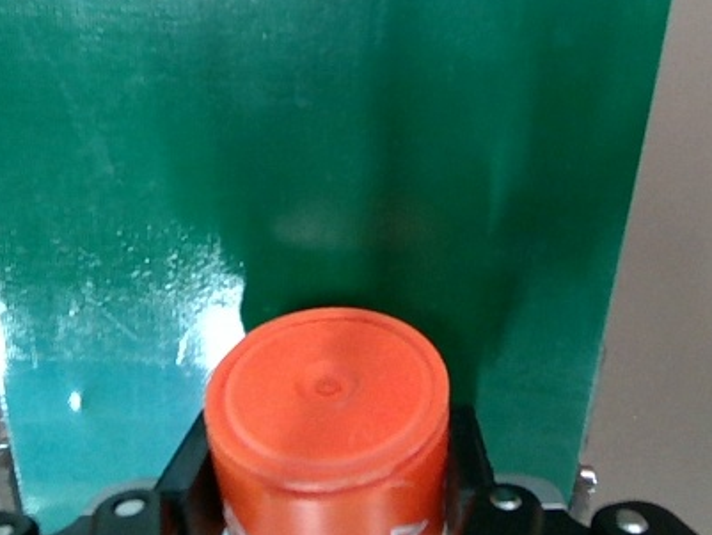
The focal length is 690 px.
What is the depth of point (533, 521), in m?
0.110
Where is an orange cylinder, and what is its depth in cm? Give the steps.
Location: (327, 450)
Edge pixels: (212, 454), (448, 454)
Size in pixels = 448 − 212 = 236 px
Actual size ≈ 4.1 cm
Distance from the camera = focal length × actual size / size in pixels = 690 × 4.1 / 236 = 12.0 cm
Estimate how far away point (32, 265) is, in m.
0.159
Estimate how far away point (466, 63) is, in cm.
13.8
